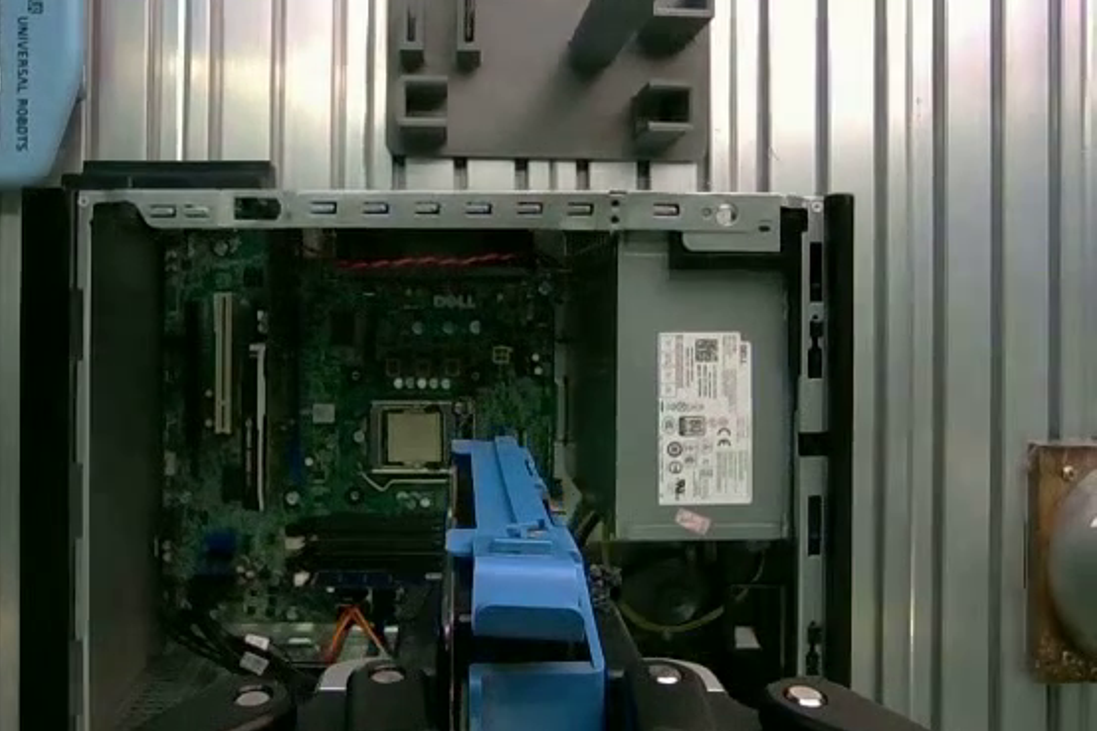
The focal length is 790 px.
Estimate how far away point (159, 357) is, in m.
0.478
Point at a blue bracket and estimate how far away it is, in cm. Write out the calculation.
Location: (535, 714)
Opposite edges: (471, 615), (589, 603)
Span in the image = sqrt((589 - 471)**2 + (615 - 603)**2) = 119 px
True span ~ 2.0 cm
Distance from the camera = focal length * true span / span in the image = 790 * 2.0 / 119 = 13.3 cm
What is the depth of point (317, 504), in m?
0.487
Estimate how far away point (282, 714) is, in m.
0.101
